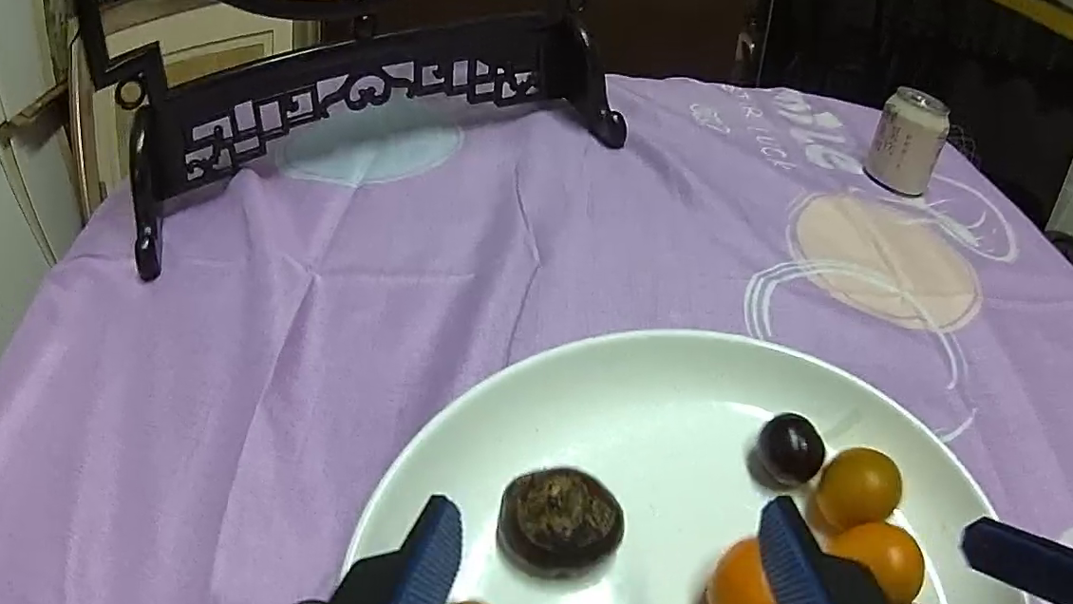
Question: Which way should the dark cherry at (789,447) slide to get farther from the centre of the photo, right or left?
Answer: right

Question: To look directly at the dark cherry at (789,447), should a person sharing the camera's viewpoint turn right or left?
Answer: right

